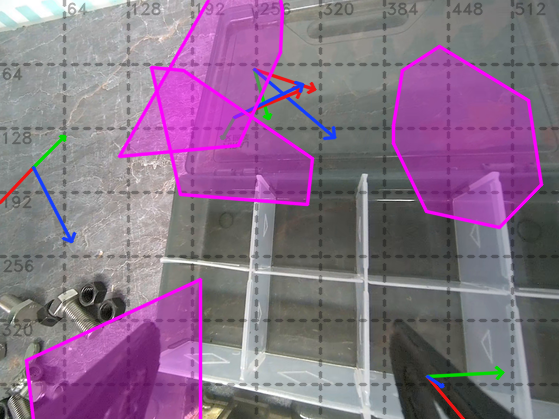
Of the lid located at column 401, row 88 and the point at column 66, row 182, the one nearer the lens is the lid located at column 401, row 88.
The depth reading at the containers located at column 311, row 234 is 21.4 centimetres.
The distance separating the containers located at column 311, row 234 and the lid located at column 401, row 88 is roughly 15.2 centimetres.
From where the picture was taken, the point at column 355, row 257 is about 20.1 centimetres away.
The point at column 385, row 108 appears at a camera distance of 22.3 centimetres.
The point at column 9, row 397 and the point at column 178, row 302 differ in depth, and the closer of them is the point at column 178, row 302.
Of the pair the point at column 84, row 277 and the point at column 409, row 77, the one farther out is the point at column 84, row 277.
